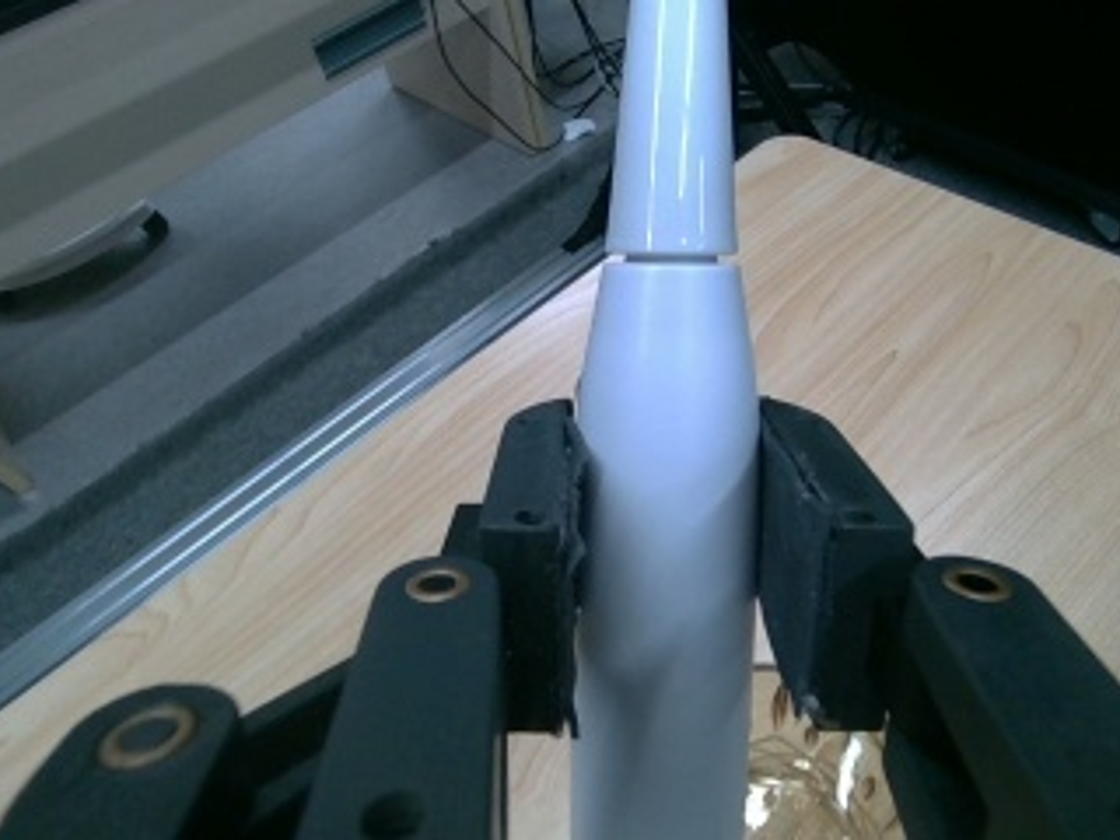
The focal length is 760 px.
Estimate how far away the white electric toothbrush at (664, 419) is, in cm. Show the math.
Physical size ≈ 2.2 cm
Opposite edges: (578, 418), (757, 421)
Size in pixels = √((757 − 578)² + (421 − 418)²) = 179 px
Distance from the camera = focal length × physical size / size in pixels = 760 × 2.2 / 179 = 9.3 cm
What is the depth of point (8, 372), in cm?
146.9
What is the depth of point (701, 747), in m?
0.096
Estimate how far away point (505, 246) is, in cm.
148.3
